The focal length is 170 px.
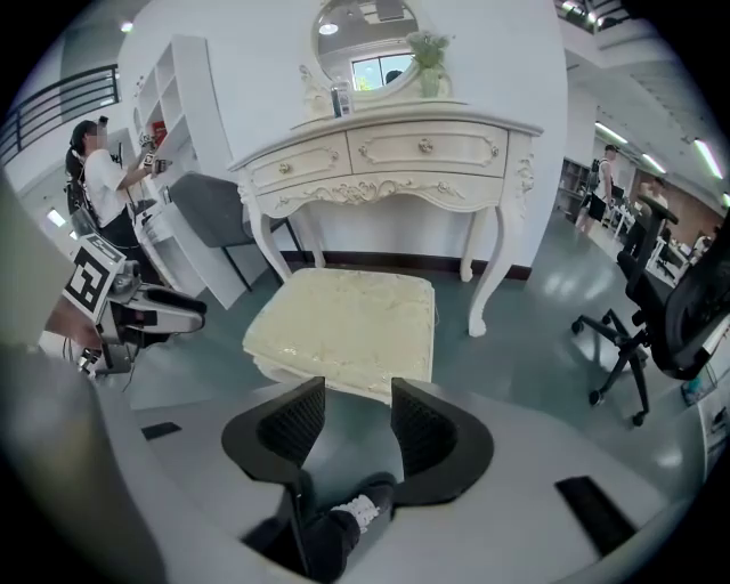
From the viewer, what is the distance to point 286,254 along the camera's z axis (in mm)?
1280

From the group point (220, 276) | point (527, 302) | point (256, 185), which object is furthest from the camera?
point (220, 276)

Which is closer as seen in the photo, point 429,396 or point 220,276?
point 429,396

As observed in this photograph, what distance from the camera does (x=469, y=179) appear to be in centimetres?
34.8

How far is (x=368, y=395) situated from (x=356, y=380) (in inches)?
1.19

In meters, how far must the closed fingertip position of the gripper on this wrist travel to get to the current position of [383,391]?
0.15

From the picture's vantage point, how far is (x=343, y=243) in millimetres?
1081

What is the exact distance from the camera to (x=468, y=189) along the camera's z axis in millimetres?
365

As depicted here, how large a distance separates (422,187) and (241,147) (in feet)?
2.01

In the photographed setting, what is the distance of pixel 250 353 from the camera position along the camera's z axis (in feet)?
1.02

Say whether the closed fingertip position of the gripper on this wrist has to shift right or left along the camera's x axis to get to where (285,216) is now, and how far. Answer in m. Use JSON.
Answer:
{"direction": "left", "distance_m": 0.281}

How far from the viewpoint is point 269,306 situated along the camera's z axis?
0.36 m

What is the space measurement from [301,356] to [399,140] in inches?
20.45

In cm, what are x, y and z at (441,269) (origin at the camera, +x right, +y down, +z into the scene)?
(47.7, -12.8, 102.5)

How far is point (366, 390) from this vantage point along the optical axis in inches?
9.19

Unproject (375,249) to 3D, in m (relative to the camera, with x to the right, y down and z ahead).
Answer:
(0.066, -0.255, 1.058)

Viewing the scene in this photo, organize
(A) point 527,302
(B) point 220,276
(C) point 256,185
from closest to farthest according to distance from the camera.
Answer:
(C) point 256,185, (A) point 527,302, (B) point 220,276

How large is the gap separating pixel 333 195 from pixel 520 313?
1045 mm

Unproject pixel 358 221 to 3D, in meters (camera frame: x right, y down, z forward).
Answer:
(-0.037, -0.395, 0.962)

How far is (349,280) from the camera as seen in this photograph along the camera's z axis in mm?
388

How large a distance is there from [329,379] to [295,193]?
0.55 m

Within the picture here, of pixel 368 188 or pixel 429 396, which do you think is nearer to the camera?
pixel 429 396

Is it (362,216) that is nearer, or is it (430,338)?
(430,338)

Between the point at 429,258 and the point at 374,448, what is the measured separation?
0.96 m

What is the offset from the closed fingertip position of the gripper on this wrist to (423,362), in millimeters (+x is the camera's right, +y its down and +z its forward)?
(93, 52, 131)

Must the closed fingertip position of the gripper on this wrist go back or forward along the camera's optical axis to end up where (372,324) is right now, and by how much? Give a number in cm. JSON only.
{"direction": "forward", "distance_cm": 19.0}

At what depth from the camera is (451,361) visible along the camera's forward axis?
65.7cm
